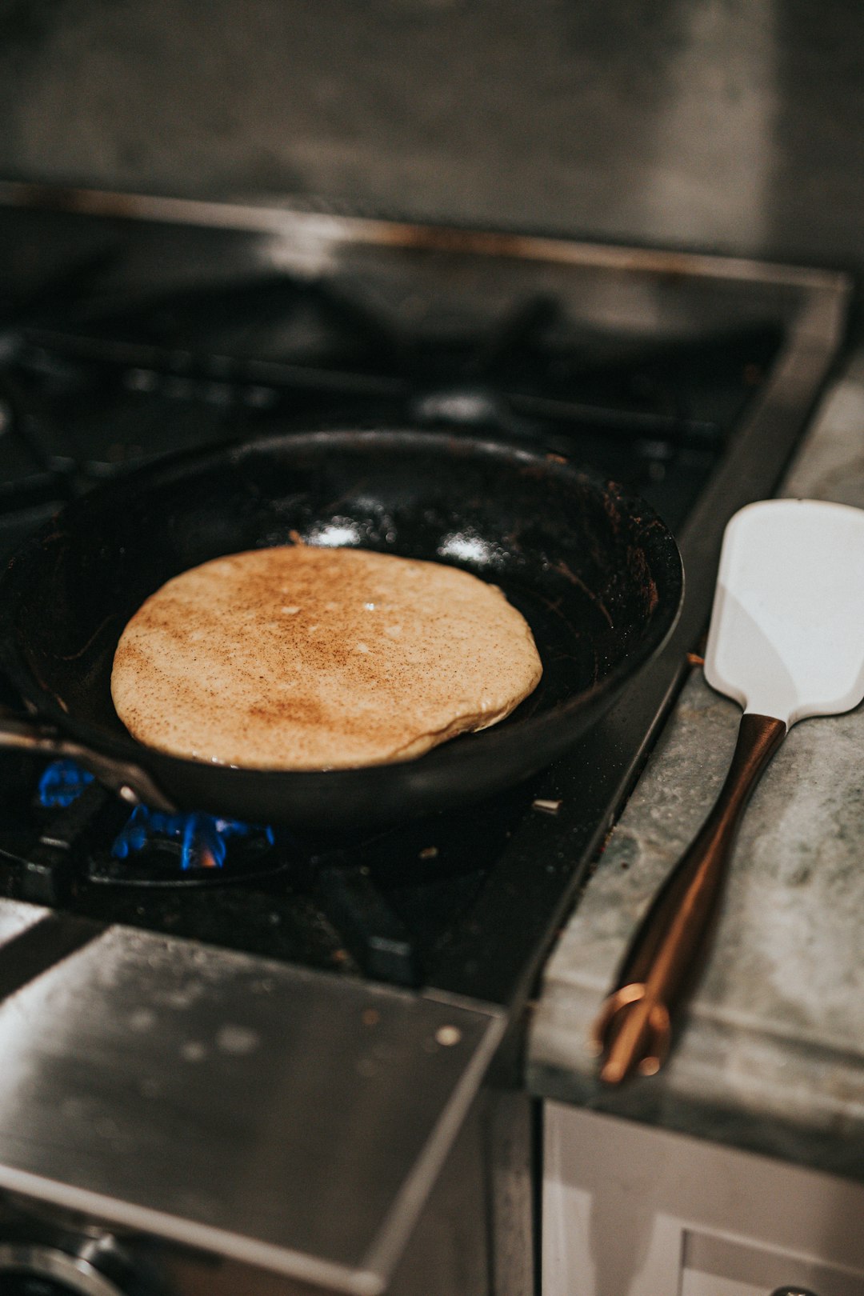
| direct distance the gas burner @ (186, 850)–the pancake @ (318, 662) | 9.9 cm |
| direct distance point (417, 493)–the copper spatula handle @ (680, 922) | 28.6 cm |
| direct distance point (610, 882)–point (616, 778) | 4.7 cm |
| depth of point (463, 898) | 60.3 cm |
| the pancake depth | 67.8 cm |
| depth to the gas burner @ (186, 850) | 62.4 cm |
